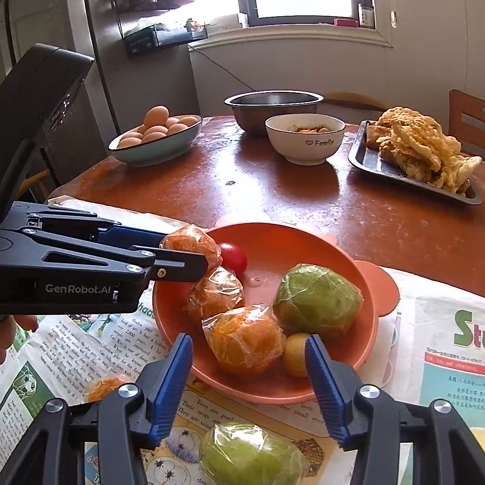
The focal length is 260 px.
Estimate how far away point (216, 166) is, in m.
0.372
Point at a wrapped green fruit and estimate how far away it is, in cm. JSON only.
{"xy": [251, 462], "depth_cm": 9.3}
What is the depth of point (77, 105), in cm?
58.7
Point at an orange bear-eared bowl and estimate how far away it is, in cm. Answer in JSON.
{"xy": [337, 259], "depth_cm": 18.6}
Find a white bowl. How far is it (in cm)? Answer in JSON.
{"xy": [305, 138], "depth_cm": 29.0}
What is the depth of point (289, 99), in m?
0.468
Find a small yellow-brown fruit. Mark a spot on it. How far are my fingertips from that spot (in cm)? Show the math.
Where the fingertips would meet: pixel (250, 348), depth ≈ 12.9 cm
Small yellow-brown fruit: pixel (296, 354), depth ≈ 14.0 cm
Forward = object depth − fingertip depth = 14.0 − 12.9 = 1.1 cm
Right of the fingertips ≈ 2.6 cm
Down from the fingertips ≈ 0.7 cm
Straight-line distance = √(forward² + right² + down²) = √(1.1² + 2.6² + 0.7²) = 2.9 cm
